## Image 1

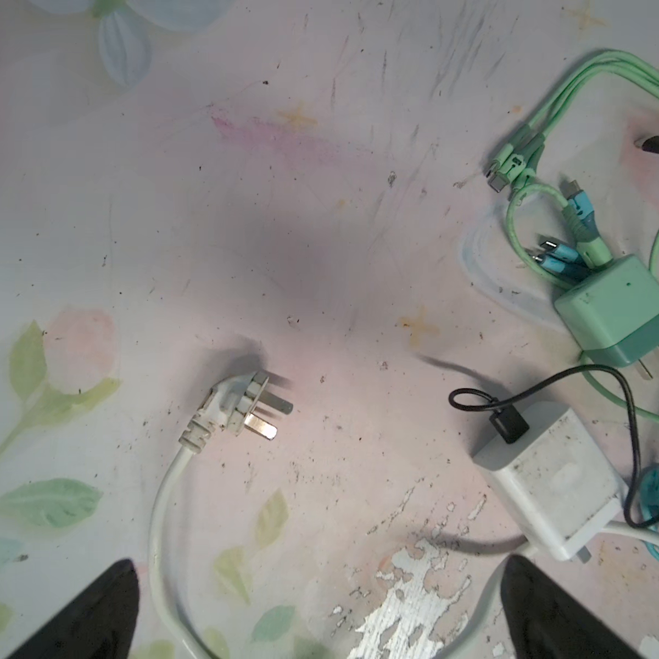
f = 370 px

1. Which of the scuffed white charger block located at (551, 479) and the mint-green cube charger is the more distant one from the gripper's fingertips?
mint-green cube charger
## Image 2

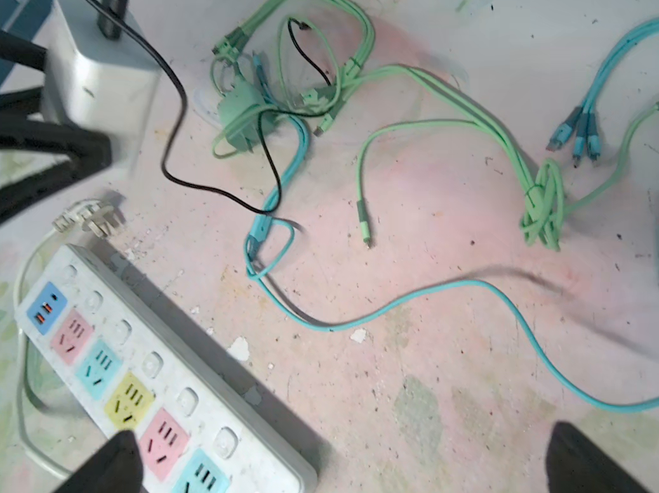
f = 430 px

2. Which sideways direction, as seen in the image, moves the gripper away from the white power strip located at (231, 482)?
right
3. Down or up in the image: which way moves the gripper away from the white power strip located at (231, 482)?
up
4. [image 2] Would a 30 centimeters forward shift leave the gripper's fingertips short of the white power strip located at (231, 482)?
no
